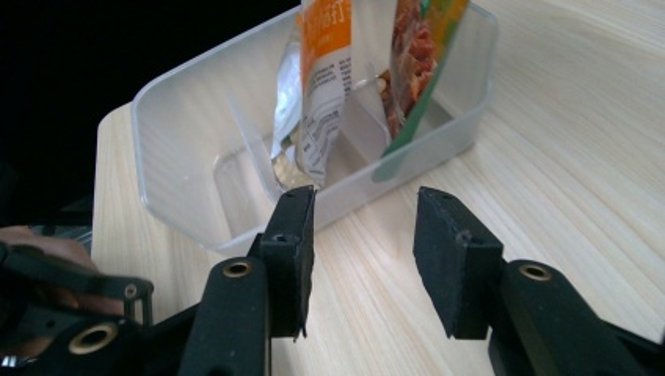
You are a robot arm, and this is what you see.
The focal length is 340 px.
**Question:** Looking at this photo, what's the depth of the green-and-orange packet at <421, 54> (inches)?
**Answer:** 8.1

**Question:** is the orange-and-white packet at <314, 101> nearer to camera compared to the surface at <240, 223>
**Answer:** Yes

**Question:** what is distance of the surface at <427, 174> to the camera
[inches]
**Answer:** 10.5

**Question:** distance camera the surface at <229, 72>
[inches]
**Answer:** 11.1

